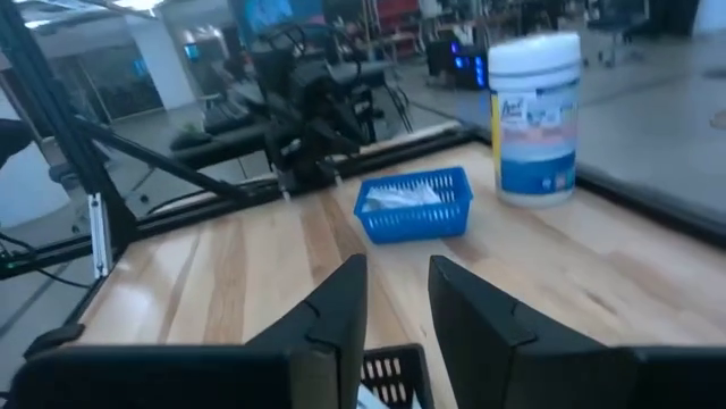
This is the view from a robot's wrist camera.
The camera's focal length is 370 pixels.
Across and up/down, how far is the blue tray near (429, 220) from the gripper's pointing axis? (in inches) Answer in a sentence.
It's 2.7 inches to the right and 4.9 inches down.
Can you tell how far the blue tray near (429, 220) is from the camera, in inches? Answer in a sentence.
It's roughly 18.5 inches from the lens.
